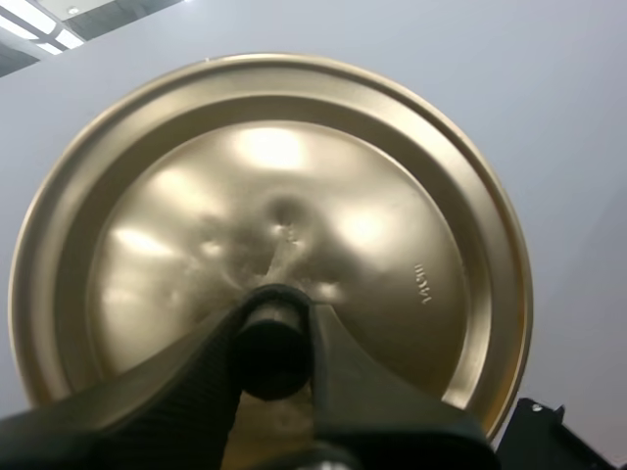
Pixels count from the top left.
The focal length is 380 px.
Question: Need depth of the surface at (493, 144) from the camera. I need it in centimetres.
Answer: The surface at (493, 144) sits about 42.7 centimetres away.

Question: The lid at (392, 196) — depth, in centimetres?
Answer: Roughly 17.0 centimetres.

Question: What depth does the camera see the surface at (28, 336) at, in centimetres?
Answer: Close to 15.1 centimetres.

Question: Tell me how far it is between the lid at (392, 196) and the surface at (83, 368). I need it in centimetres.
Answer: Roughly 15.0 centimetres in a straight line.

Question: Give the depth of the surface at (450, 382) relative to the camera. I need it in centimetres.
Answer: Somewhere near 16.5 centimetres.

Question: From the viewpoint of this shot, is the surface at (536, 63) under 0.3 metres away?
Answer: No.

